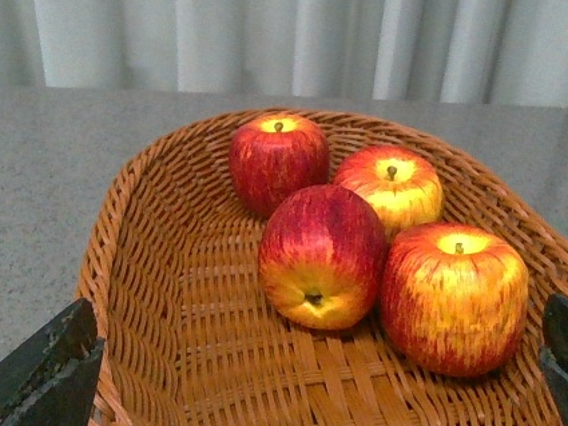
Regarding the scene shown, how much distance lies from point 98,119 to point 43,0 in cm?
16.2

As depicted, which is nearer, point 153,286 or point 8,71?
point 153,286

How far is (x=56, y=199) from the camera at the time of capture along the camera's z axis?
0.42 metres

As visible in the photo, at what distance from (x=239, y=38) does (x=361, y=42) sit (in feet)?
0.49

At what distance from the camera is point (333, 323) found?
280mm

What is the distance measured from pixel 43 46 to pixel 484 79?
1.761 feet

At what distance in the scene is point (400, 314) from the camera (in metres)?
0.25

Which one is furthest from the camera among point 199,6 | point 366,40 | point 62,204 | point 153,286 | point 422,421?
point 366,40

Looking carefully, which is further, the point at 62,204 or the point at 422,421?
the point at 62,204

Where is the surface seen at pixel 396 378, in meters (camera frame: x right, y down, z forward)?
(0.055, 0.081, 0.266)

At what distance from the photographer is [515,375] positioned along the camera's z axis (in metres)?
0.26

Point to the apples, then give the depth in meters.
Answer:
(322, 255), 0.259 meters

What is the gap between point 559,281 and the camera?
0.886ft

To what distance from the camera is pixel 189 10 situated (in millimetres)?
591

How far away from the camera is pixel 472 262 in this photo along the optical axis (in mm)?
242

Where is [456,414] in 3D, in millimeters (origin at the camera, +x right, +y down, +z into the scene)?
(79, 93, 251)

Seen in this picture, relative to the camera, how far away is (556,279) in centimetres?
27.2

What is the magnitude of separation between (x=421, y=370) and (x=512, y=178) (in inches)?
11.00
